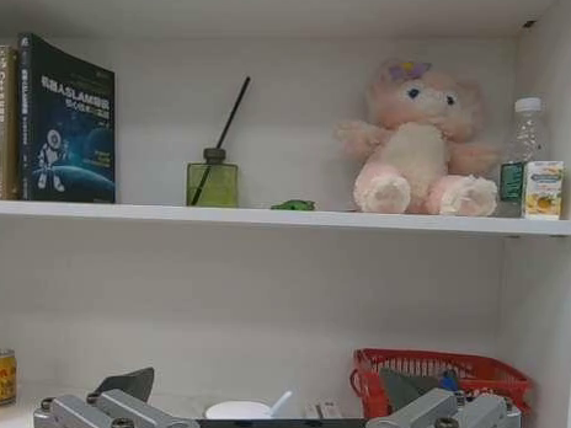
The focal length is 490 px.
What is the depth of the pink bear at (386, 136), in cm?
79.6
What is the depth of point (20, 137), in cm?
73.6
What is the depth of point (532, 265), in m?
0.74
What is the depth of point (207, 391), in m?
0.92
